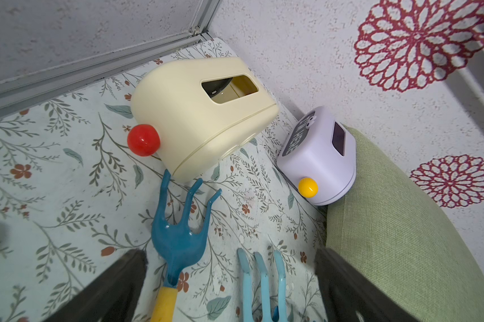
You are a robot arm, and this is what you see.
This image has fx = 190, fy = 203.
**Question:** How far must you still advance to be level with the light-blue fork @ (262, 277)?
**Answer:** 8.2 centimetres.

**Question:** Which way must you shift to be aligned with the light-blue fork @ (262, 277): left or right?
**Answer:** Right.

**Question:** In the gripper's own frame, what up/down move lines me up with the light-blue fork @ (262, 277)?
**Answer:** 15.0 centimetres down.

